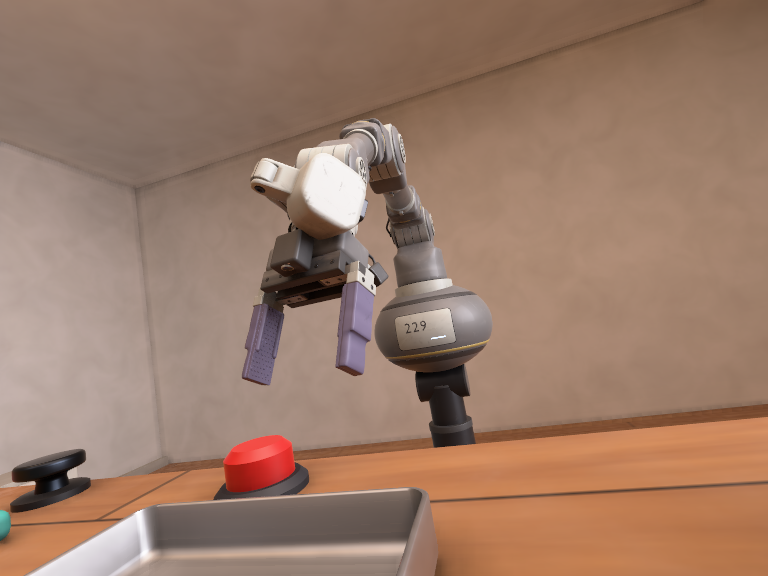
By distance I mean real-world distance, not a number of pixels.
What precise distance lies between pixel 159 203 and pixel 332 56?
2776mm

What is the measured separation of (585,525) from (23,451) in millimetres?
4233

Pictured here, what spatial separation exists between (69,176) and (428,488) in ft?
16.085

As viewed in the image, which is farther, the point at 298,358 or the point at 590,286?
the point at 298,358

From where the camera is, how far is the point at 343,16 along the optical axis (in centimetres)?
256.4

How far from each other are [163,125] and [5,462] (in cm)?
301.3

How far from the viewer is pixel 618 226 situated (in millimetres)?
3065

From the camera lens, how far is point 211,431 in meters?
3.944

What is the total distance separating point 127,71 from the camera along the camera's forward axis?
270.6 cm

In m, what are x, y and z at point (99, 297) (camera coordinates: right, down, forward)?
(-2.914, 0.097, 3.766)

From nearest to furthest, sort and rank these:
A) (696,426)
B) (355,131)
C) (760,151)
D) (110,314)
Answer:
1. (696,426)
2. (355,131)
3. (760,151)
4. (110,314)

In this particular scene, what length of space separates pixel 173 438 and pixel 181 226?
93.49 inches

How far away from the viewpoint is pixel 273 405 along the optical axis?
377.5 cm

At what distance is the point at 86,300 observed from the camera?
3636 millimetres

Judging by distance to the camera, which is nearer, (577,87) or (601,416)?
(601,416)

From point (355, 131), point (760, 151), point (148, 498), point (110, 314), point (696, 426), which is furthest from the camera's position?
point (110, 314)

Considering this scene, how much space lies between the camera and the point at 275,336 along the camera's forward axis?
368 mm

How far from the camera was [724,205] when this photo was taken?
288.3 cm

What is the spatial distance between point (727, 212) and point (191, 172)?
5.143m

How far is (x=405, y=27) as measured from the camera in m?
2.753

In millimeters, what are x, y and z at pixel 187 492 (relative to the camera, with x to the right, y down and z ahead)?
(-157, 163, 293)

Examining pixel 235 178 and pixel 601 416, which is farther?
pixel 235 178

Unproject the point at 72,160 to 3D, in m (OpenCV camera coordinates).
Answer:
(-3.100, -1.269, 3.660)
